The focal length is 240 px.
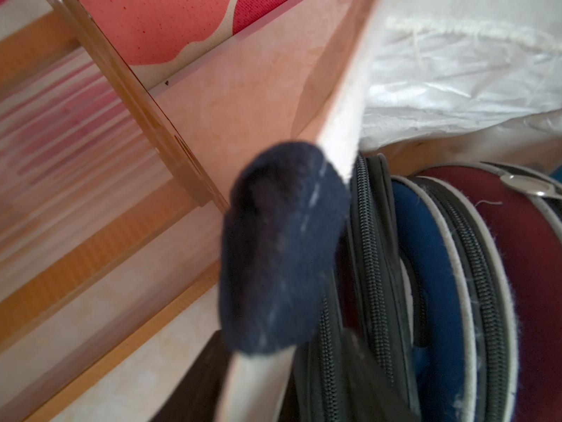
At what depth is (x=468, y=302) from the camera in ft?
0.300

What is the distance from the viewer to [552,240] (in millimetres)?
96

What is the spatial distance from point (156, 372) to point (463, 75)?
350mm

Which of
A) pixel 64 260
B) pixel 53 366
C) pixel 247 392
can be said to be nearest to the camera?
pixel 247 392

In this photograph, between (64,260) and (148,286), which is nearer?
(64,260)

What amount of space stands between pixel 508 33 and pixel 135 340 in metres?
0.343

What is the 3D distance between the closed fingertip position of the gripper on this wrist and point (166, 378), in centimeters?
24.6

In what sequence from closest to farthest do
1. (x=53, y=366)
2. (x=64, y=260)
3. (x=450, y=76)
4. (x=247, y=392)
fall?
(x=247, y=392) < (x=450, y=76) < (x=64, y=260) < (x=53, y=366)

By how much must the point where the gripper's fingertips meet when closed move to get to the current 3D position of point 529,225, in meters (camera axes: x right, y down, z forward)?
(0.107, -0.043, 0.005)

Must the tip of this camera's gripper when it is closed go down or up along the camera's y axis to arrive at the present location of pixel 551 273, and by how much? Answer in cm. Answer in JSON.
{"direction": "up", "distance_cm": 2.6}

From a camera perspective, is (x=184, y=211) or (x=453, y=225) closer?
(x=453, y=225)

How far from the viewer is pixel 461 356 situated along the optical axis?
0.090 m

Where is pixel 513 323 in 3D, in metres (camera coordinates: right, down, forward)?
(0.086, 0.039, 0.088)

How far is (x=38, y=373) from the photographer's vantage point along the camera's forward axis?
25.6 cm

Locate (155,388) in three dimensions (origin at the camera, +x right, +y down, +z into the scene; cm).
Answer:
(-13.9, 18.3, 26.3)

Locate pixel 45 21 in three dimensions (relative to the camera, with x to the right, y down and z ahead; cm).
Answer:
(-14.5, -10.9, 14.2)

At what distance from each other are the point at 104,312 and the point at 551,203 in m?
0.374

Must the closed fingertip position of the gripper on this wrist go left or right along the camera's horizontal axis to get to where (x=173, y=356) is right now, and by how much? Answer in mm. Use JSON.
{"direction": "left", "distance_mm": 121}

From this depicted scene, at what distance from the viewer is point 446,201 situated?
4.38 inches

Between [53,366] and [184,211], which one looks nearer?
[184,211]

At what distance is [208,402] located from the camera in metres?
0.053

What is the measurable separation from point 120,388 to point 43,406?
0.064m

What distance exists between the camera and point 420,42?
3.14 inches

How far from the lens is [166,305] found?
0.266 metres

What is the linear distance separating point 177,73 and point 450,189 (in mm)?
332

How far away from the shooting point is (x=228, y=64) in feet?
0.988

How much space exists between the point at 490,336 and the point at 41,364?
394 millimetres
